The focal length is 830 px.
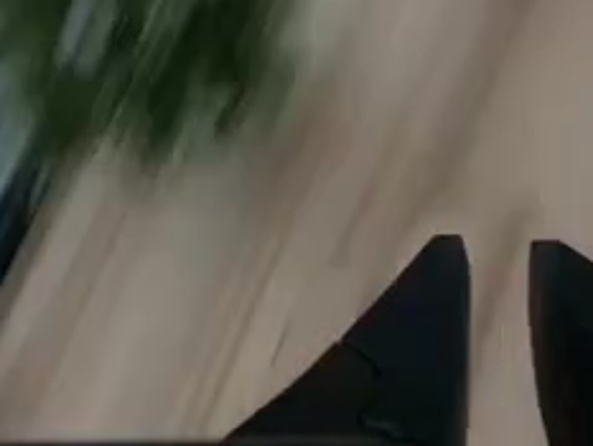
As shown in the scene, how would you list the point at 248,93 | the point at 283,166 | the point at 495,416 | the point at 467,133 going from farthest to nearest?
1. the point at 283,166
2. the point at 467,133
3. the point at 495,416
4. the point at 248,93

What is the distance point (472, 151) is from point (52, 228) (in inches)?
11.29

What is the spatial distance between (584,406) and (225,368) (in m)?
0.440

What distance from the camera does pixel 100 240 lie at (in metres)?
0.567

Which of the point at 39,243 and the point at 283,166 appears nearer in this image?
the point at 283,166

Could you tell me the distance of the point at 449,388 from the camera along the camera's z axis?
70mm

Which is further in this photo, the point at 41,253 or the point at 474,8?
the point at 41,253

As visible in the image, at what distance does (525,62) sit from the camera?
1.607 feet

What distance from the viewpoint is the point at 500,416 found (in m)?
0.443

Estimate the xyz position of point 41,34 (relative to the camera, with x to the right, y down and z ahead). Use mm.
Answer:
(-109, -83, 372)

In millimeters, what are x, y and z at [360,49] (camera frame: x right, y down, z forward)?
(42, -114, 535)

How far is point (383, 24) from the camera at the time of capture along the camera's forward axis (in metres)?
0.534

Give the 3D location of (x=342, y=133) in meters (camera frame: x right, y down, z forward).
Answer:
(0.030, -0.057, 0.524)

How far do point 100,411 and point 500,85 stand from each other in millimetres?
313

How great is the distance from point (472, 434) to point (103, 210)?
0.927 ft

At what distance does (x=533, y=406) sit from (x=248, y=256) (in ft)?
0.637

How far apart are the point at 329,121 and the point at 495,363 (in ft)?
0.605

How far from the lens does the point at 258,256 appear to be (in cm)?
52.2

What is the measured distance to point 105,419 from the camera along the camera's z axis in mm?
530

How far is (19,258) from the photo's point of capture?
1.923ft

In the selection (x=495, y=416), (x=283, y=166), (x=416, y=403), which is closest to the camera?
(x=416, y=403)

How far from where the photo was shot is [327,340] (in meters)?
0.491
